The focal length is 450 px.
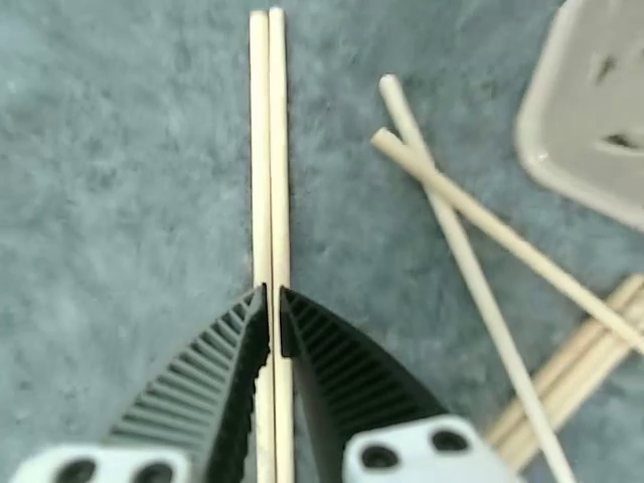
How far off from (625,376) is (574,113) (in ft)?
0.322

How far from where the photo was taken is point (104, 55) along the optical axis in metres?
0.138

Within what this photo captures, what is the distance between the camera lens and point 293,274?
14.9 centimetres

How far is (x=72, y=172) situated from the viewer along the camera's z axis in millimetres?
138

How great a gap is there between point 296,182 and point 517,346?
0.095 meters

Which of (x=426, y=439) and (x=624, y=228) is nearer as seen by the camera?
(x=426, y=439)

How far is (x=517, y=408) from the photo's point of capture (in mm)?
157

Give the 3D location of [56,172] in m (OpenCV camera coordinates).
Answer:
(-0.080, -0.021, 0.137)

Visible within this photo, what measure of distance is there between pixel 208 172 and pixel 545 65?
4.55 inches

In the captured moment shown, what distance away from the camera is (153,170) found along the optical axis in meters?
0.141

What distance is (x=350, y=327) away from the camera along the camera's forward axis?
112 millimetres

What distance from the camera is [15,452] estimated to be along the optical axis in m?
0.137

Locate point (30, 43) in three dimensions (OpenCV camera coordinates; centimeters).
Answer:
(-8.7, -5.9, 13.5)

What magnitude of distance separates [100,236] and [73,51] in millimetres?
56

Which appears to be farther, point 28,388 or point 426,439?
point 28,388

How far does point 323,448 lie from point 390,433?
1.6 cm

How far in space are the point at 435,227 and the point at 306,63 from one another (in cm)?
6.9

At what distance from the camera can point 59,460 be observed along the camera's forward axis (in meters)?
0.069

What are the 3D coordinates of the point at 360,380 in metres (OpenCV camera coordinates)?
(0.008, 0.028, 0.094)

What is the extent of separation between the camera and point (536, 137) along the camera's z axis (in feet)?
0.488
